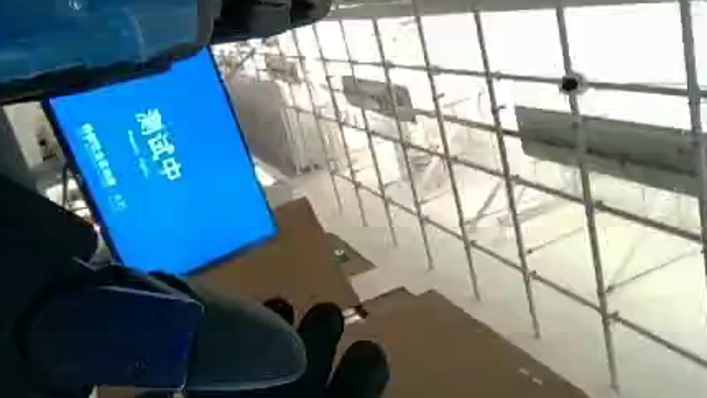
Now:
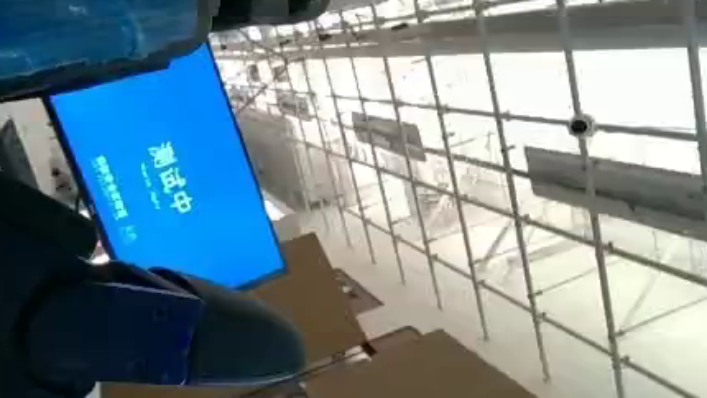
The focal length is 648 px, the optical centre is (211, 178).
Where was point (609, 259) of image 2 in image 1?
[599, 216]
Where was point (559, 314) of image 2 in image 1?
[549, 272]
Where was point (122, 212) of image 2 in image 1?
[110, 181]
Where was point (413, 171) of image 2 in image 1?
[403, 134]
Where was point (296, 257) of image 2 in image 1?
[288, 222]
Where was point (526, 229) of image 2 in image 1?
[517, 189]
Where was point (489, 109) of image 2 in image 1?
[479, 69]
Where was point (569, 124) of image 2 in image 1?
[560, 82]
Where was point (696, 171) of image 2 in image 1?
[686, 127]
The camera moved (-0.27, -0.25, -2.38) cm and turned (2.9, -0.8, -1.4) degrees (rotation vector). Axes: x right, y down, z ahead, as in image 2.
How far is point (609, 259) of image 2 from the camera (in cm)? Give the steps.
Match in image 1: (599, 216)
Lens distortion: small
With the camera's turn undone = (599, 216) rotated by (-2.9, 0.8, 1.4) degrees = (612, 259)
Shift in x = 612 - 609 = 3 px, too small to triangulate
Depth by eye ≈ 356.0 cm
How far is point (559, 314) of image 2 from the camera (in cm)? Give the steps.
Match in image 1: (549, 272)
Lens distortion: small
With the camera's turn undone = (549, 272) rotated by (-2.9, 0.8, 1.4) degrees = (561, 315)
Shift in x = 561 - 559 = 2 px, too small to triangulate
Depth by eye ≈ 381.2 cm
